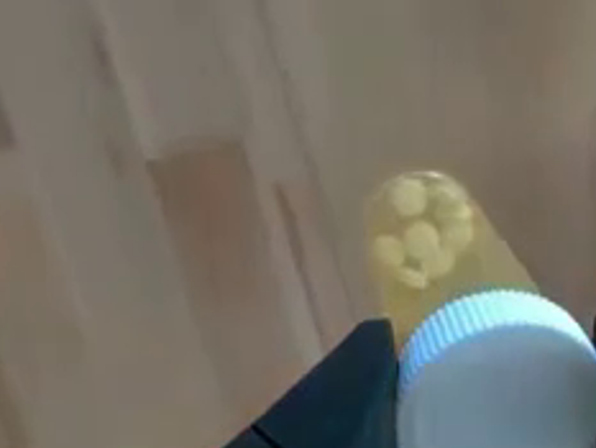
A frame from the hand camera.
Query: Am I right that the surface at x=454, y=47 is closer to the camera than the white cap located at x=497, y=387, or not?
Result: No
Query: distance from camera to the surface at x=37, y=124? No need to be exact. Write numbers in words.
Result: Three hundred thirty-five millimetres
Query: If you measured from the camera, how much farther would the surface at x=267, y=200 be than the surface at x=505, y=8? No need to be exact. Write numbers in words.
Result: One hundred sixty millimetres
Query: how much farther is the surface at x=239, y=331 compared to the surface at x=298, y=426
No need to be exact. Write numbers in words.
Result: Two hundred sixty-nine millimetres
